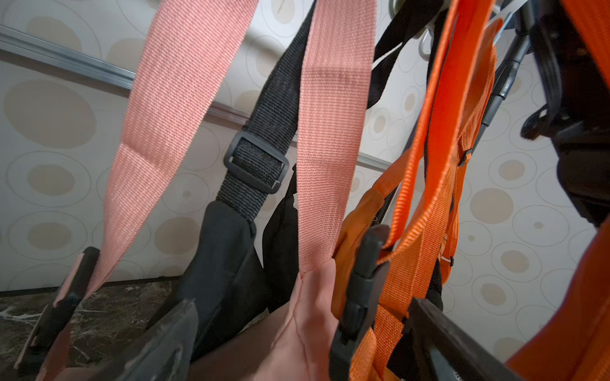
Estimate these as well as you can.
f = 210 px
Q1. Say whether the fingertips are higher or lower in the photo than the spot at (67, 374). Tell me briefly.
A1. The fingertips are higher in the photo.

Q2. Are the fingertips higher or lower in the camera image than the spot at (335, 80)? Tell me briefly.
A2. In the camera image, the fingertips appear lower than the spot at (335, 80).

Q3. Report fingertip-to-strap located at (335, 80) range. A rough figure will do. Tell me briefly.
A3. About 0.11 meters from the strap located at (335, 80).

